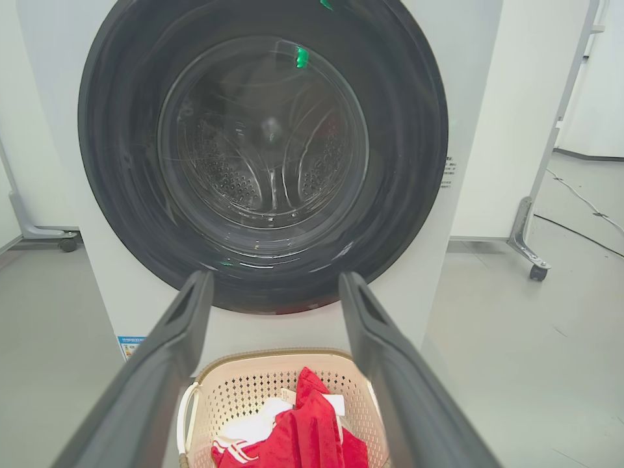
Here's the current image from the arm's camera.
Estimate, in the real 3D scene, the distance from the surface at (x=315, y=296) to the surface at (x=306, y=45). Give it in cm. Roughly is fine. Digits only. 34
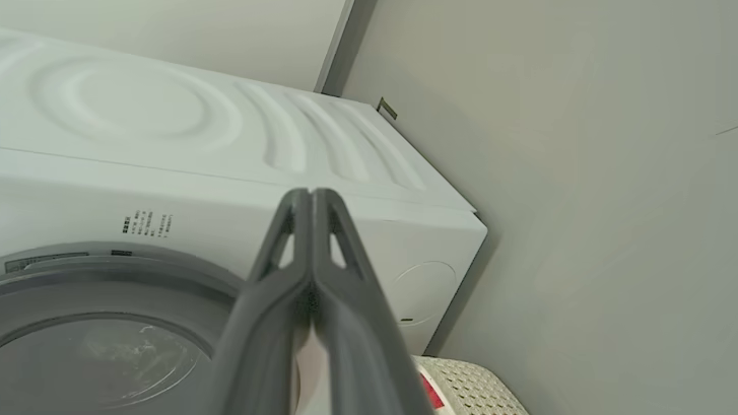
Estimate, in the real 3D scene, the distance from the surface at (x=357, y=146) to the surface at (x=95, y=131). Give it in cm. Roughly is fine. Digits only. 32
